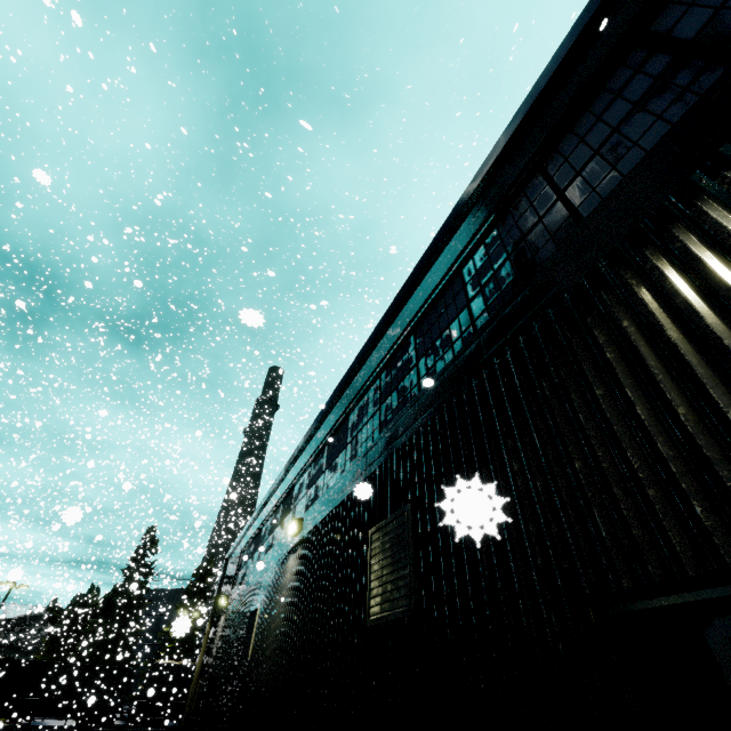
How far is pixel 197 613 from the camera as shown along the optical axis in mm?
43156

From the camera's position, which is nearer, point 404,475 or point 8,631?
point 404,475

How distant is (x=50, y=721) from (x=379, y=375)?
55.7 meters

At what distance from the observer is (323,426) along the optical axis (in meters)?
8.73

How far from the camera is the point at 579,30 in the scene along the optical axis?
11.9ft

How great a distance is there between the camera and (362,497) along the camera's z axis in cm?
338

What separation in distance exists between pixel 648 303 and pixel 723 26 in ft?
6.85

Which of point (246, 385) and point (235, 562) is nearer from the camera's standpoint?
point (246, 385)

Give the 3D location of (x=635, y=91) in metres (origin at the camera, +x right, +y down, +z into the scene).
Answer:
(2.26, -2.29, 3.06)

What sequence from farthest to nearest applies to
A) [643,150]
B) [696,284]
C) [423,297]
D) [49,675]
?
[49,675] > [423,297] > [643,150] > [696,284]

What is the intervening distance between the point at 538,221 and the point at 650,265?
1.68m

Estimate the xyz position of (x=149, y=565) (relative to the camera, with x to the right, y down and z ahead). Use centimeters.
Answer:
(-2813, 2605, 4750)

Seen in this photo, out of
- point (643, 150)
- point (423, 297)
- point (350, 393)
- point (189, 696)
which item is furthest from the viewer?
point (189, 696)

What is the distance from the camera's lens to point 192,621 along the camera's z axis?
1721 inches

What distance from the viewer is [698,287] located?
1980 mm

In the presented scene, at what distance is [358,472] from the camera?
18.9ft

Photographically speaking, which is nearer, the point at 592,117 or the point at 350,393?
the point at 592,117

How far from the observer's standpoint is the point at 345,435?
7430mm

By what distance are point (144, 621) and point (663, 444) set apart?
62546mm

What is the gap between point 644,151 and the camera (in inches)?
109

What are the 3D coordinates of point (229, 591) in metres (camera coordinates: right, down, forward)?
(-5.47, 9.04, 14.64)

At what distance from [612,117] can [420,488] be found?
12.8ft

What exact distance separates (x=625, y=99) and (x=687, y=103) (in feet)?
2.34
